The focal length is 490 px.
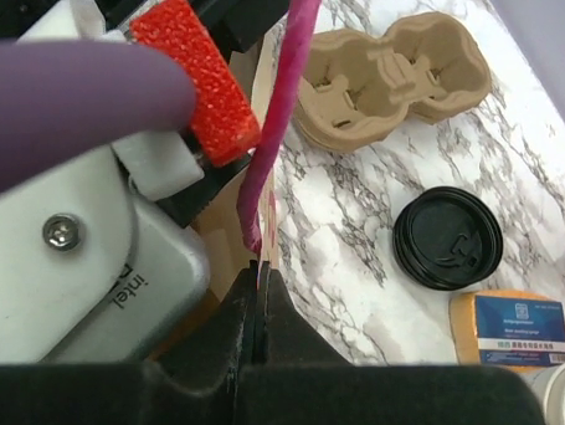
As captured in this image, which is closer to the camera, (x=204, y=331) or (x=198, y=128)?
(x=198, y=128)

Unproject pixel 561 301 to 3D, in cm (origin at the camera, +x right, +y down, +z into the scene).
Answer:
(29.0, 9.2, 50.2)

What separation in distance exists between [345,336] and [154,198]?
375 mm

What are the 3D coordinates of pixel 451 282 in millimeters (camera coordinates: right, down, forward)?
(147, 61, 423)

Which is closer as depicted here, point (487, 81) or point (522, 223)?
point (487, 81)

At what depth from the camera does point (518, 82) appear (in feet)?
1.92

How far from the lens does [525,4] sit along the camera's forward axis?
59.1cm

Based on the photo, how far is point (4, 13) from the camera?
11.3 centimetres

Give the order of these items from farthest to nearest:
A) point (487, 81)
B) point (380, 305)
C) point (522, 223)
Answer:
point (522, 223) → point (487, 81) → point (380, 305)

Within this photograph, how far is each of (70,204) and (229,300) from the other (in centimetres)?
5.4

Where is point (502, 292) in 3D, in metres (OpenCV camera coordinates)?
(0.201, 0.073, 0.444)

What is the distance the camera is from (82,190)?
68 millimetres

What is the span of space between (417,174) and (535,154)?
6.54 inches

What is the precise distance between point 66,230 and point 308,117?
0.35m

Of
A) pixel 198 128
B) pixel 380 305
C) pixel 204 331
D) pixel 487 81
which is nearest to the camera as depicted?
pixel 198 128

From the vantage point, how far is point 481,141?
53.9cm

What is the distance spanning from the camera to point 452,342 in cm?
44.9

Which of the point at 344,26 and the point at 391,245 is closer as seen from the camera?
the point at 391,245

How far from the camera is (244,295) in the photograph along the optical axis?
11.8 centimetres

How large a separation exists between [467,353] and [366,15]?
1.217 ft

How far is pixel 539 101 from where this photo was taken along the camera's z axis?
58.8 centimetres

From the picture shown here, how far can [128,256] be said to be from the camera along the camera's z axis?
0.07 m

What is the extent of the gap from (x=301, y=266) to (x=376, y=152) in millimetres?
147
